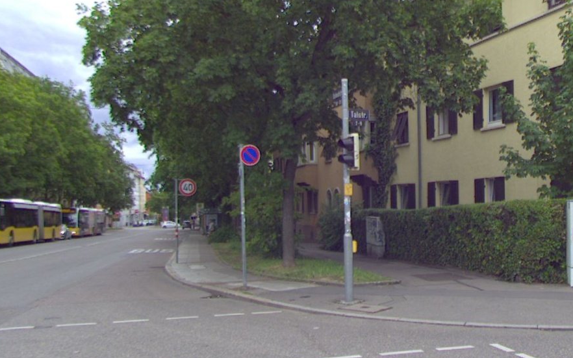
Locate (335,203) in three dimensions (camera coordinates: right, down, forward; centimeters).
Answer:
(256, 120, 3251)

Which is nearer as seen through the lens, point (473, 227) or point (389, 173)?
point (473, 227)

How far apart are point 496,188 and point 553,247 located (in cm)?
886

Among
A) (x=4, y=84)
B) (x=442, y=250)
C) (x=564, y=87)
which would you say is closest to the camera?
(x=564, y=87)

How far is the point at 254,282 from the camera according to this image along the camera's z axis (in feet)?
48.1

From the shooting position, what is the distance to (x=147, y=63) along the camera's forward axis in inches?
589

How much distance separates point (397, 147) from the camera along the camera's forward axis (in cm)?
2748

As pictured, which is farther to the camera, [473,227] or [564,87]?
[473,227]

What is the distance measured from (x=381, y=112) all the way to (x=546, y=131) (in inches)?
557

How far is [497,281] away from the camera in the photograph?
12591mm

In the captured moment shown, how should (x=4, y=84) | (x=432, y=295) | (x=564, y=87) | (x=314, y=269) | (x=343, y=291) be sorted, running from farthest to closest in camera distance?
(x=4, y=84) > (x=314, y=269) > (x=564, y=87) > (x=343, y=291) > (x=432, y=295)

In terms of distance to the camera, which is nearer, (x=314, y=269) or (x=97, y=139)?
(x=314, y=269)

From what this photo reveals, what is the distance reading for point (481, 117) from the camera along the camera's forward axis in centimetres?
2121

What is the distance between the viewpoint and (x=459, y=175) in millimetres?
22622

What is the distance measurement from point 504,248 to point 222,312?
6.11 m

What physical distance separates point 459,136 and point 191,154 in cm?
1445

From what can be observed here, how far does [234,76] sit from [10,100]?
41175 millimetres

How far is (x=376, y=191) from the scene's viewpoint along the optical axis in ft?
96.5

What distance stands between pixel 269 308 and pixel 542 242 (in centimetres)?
560

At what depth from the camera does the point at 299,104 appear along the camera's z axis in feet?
49.6

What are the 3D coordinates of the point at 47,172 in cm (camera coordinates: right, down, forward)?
(-2114, -49, 6142)

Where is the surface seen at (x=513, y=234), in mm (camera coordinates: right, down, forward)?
(4726, 1097, 12914)

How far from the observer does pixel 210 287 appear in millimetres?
14616
